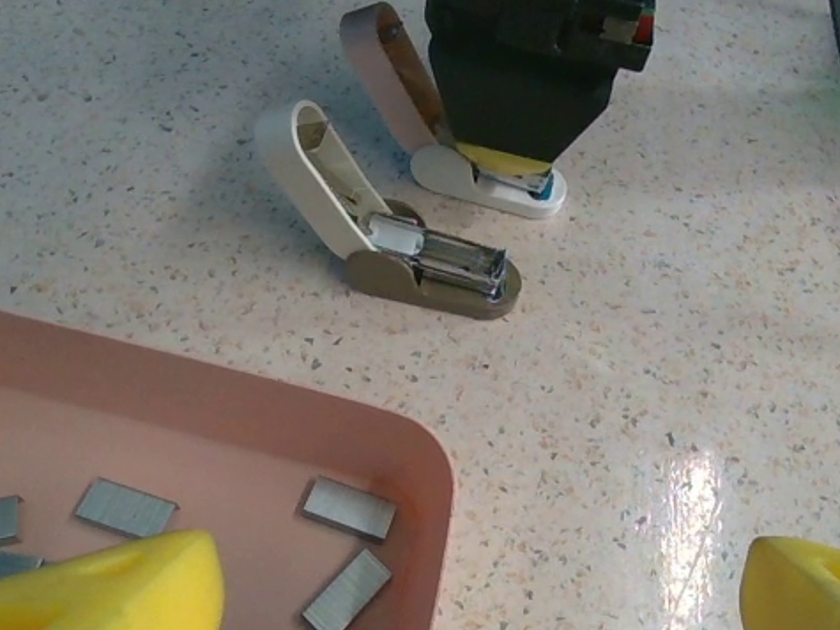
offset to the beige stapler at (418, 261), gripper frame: 2.3 cm to the left / 2.2 cm down / 16.6 cm forward
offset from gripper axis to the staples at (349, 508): 4.1 cm to the left / 7.6 cm down
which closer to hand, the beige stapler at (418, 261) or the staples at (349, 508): the staples
